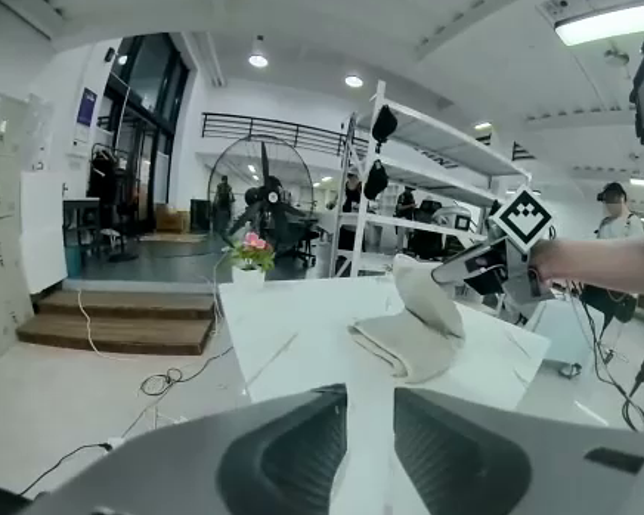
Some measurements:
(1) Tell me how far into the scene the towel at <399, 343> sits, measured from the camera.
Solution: 378 millimetres
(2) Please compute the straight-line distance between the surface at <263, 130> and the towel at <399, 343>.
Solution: 7617 millimetres
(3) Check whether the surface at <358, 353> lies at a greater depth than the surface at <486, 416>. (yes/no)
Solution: yes
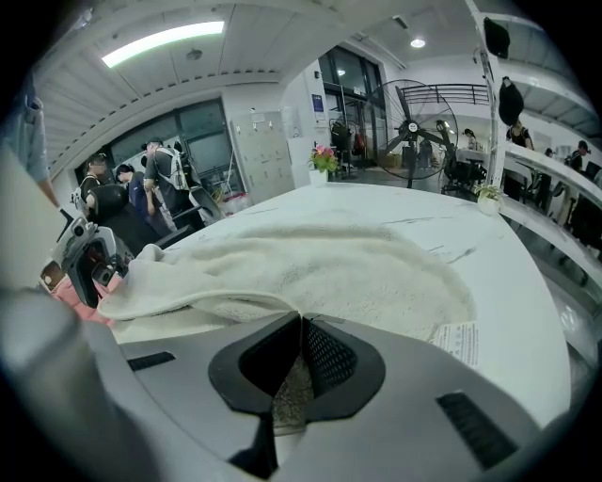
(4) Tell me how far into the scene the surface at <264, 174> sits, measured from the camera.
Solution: 2395 millimetres
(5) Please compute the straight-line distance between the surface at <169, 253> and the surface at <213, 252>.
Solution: 158 millimetres
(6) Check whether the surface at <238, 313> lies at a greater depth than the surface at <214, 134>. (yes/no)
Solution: no
